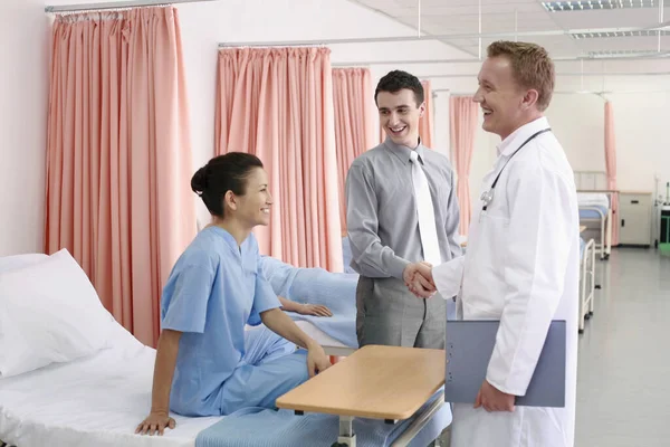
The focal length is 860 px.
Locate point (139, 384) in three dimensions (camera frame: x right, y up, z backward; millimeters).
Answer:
(-750, -617, -3271)

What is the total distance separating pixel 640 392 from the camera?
538cm

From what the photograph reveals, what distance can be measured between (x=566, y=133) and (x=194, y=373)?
1307 cm

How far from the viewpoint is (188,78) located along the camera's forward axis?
5727mm

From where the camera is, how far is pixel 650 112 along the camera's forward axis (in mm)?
14469

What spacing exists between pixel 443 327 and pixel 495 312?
1121mm

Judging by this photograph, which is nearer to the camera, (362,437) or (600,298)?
(362,437)

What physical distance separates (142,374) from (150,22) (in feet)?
5.86

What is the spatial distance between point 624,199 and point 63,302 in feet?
40.8

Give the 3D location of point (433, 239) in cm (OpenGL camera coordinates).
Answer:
(39, -6, -339)

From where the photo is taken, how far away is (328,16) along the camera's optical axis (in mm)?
7895

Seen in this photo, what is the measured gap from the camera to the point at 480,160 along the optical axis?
1513cm

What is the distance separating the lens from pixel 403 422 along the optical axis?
9.00ft

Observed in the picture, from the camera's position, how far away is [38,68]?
4309mm

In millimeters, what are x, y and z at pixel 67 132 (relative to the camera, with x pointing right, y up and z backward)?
(-1341, 457, -4289)

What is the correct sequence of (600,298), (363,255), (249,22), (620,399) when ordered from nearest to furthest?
(363,255)
(620,399)
(249,22)
(600,298)

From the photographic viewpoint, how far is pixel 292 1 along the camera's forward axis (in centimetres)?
716

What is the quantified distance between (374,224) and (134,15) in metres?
1.83

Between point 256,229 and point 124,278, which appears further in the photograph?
point 256,229

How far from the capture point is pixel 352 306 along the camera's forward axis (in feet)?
15.8

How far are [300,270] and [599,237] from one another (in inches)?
338

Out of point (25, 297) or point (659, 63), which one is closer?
point (25, 297)

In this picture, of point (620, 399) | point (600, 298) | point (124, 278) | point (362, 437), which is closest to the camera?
point (362, 437)
